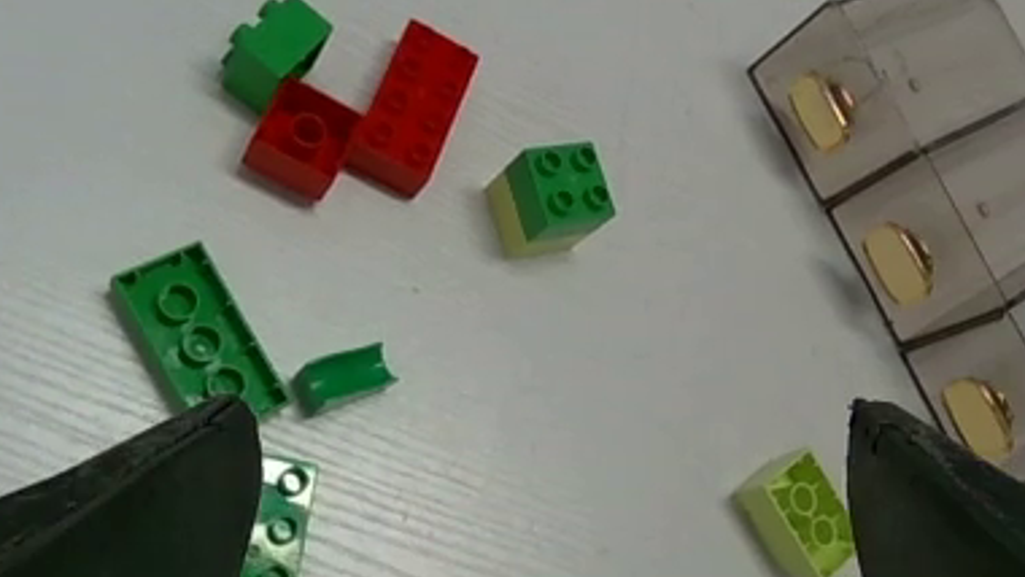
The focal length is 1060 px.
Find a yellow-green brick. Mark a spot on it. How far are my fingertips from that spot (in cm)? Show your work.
Where the fingertips would meet: pixel (548, 423), depth ≈ 14.9 cm
Yellow-green brick: pixel (788, 497), depth ≈ 43.2 cm
Ahead = object depth − fingertip depth = 43.2 − 14.9 = 28.3 cm
Right of the fingertips ≈ 8.8 cm
Down from the fingertips ≈ 6.2 cm
Total distance = √(ahead² + right² + down²) = √(28.3² + 8.8² + 6.2²) = 30.3 cm
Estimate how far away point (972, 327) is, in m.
0.476
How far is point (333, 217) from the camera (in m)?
0.397
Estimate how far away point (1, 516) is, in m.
0.098
